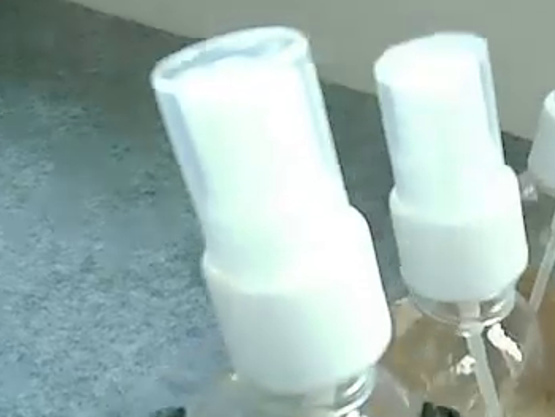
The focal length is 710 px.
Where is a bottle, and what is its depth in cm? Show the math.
Location: (468, 348)
Endpoints: (400, 262), (526, 243)
Span in pixels = √((526 - 400)² + (262 - 243)²) = 127 px
Real span ≈ 2.3 cm
Distance = focal length × real span / span in pixels = 710 × 2.3 / 127 = 12.9 cm
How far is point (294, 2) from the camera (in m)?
0.429
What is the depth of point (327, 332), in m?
0.091
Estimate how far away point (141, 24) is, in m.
0.509
